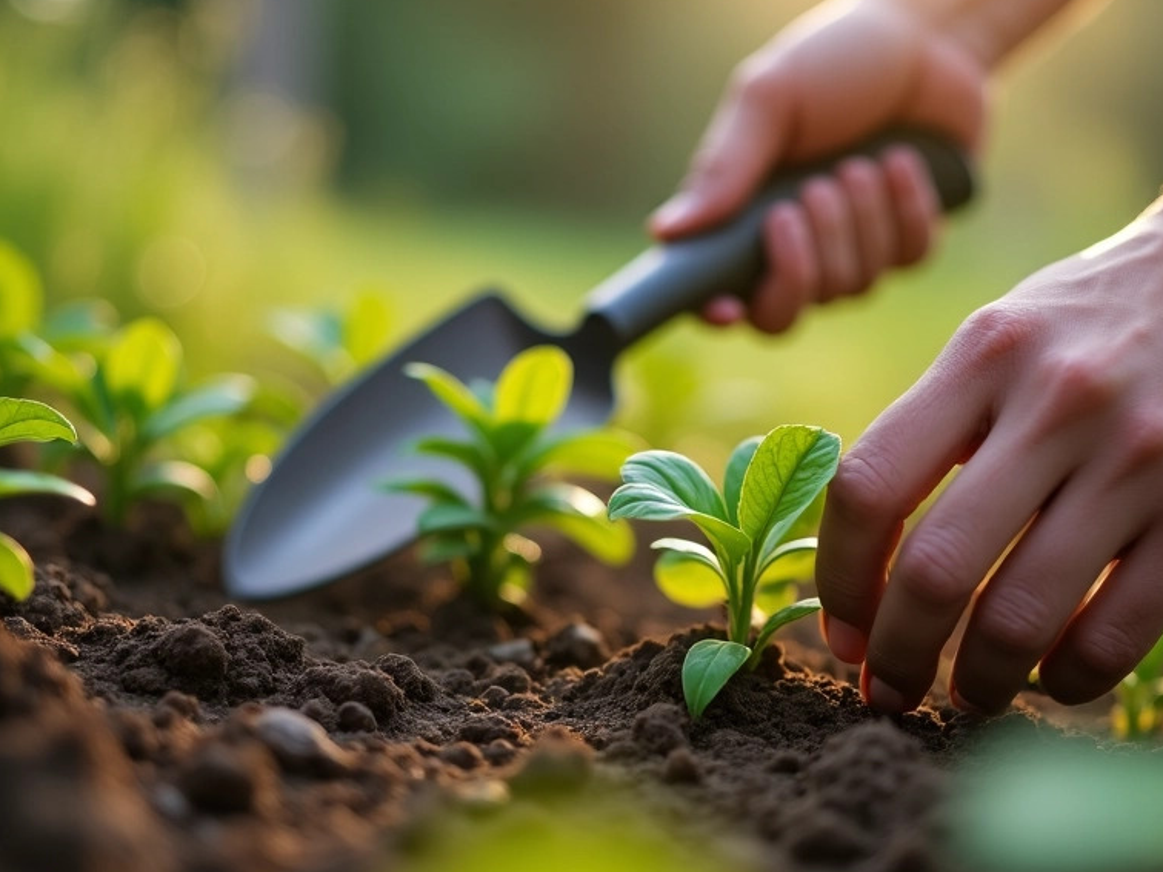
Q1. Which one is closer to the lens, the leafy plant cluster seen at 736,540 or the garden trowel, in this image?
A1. the leafy plant cluster

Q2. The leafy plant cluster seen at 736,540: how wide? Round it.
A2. ~7 cm

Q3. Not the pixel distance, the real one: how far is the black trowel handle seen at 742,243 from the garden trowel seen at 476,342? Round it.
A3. ~11 cm

